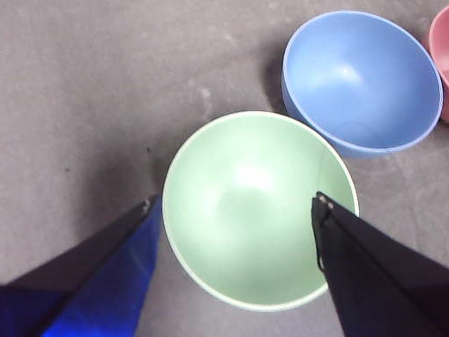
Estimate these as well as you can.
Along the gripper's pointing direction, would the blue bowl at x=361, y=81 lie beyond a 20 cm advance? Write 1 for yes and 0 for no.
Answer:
1
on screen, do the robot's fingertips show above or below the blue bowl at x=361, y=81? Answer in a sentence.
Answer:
The robot's fingertips appear below the blue bowl at x=361, y=81 in the photo.
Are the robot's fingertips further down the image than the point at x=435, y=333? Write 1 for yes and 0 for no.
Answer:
0.
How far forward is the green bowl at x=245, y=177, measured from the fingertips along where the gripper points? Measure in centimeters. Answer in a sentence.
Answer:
The remaining forward travel before the fingers are even with the green bowl at x=245, y=177 is 21.9 cm.
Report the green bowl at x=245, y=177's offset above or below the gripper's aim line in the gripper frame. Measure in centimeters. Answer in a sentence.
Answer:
The up/down move of the end effector in its own frame that lines it up with the green bowl at x=245, y=177 is 10.5 cm down.
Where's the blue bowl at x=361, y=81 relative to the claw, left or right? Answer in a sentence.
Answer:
Horizontally, the blue bowl at x=361, y=81 is offset from the gripper to the right.
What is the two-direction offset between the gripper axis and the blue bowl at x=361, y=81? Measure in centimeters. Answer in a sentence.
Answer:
To line the gripper up with the blue bowl at x=361, y=81 in its own frame, it should move 13.3 cm right and 3.5 cm down.
